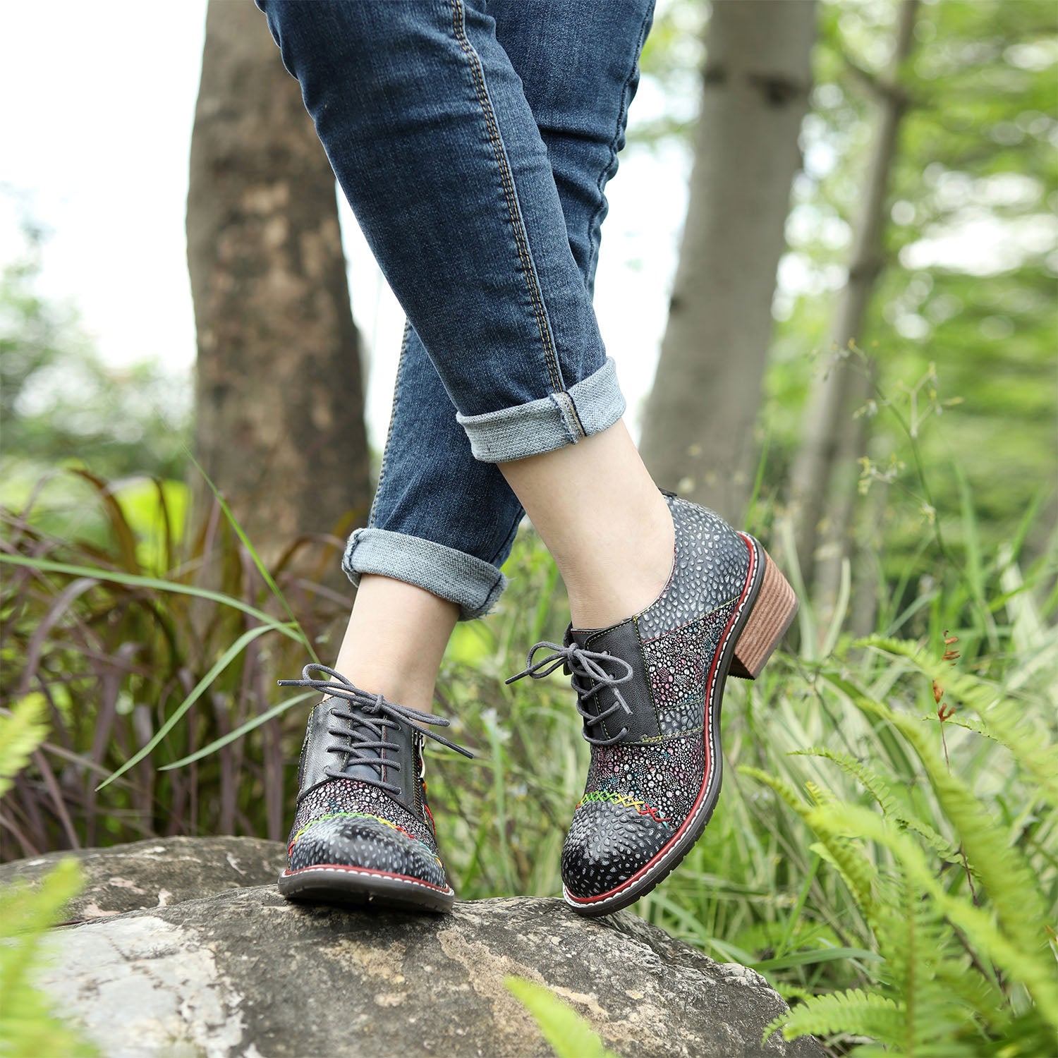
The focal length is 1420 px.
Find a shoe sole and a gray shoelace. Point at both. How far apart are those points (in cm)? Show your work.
Shoe sole: at (730, 659), depth ≈ 84.8 cm
Gray shoelace: at (366, 724), depth ≈ 77.9 cm
Gap in the image plane ≈ 21.2 cm
Depth gap = 84.8 - 77.9 = 6.9 cm
Straight-line distance = sqrt(gap in the image plane^2 + depth gap^2) = sqrt(21.2^2 + 6.9^2) = 22.3 cm
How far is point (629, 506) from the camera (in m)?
0.785
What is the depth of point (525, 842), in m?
1.059
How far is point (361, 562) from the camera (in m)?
0.825
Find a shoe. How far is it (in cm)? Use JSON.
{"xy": [664, 706], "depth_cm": 79.8}
